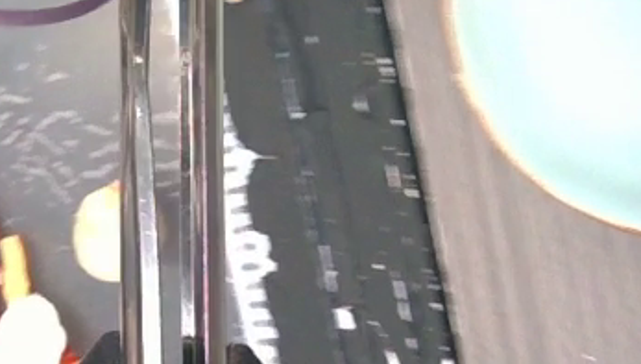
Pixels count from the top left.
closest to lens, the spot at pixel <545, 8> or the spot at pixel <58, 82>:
spot at pixel <545, 8>
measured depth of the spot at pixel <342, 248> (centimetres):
40.9
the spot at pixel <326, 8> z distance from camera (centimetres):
39.7
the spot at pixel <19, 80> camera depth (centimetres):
55.9
